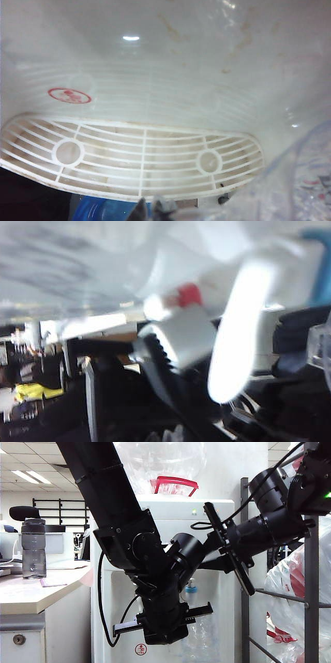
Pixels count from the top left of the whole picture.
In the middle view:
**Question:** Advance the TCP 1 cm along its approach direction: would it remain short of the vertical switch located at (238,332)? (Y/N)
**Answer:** Y

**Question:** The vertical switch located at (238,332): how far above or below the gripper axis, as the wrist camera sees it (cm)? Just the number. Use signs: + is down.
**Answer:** -1.5

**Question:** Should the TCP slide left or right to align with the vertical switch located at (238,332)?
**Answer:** right

